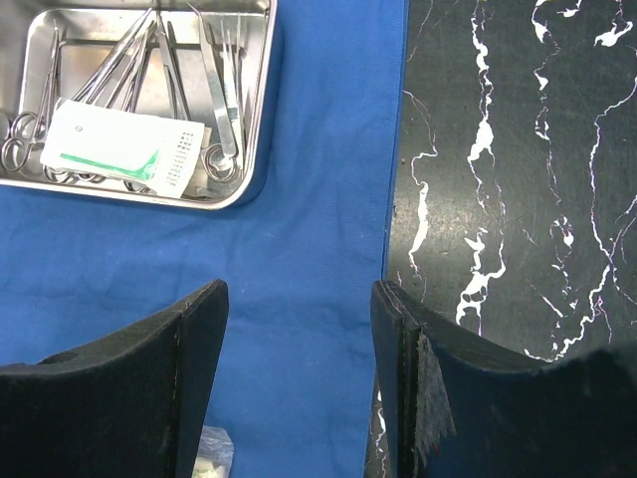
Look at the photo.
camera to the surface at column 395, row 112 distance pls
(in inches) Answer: Looks like 10.2 in.
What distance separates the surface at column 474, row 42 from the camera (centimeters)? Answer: The surface at column 474, row 42 sits about 26.3 cm away.
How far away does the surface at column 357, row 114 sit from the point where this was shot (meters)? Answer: The camera is 0.265 m from the surface at column 357, row 114.
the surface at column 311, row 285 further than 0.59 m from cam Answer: no
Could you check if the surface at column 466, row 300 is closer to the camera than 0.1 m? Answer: no
